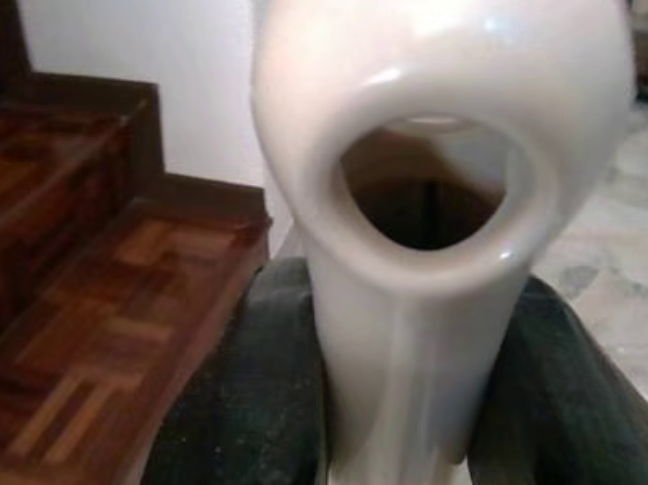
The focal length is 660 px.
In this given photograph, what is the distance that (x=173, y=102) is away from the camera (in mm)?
1009

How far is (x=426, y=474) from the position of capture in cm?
8.4

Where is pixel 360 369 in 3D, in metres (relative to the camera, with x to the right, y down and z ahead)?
(0.004, 0.013, 0.069)

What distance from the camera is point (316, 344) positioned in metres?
0.071

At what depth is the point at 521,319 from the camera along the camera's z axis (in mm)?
78

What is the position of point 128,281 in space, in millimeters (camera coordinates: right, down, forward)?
(-280, 55, 954)

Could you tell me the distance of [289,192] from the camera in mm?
61

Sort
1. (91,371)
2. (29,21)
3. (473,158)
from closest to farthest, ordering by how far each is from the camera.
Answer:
(473,158)
(91,371)
(29,21)

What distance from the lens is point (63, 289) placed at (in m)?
0.933

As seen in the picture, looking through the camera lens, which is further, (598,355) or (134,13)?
(134,13)

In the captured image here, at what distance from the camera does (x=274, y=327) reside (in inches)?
2.87

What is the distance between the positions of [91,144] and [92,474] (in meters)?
0.479

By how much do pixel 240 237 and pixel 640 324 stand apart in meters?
0.721

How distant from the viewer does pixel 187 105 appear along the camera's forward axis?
1.006 meters

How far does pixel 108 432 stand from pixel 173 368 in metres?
0.109

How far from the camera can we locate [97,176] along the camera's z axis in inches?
39.23

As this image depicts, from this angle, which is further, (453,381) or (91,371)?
(91,371)

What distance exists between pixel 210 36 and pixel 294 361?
92.8 centimetres

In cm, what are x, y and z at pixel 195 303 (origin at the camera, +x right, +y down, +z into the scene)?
(-17.7, 8.5, 92.5)

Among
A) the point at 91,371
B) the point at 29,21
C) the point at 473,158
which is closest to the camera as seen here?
the point at 473,158

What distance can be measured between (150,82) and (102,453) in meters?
0.540

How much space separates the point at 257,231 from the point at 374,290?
1024mm
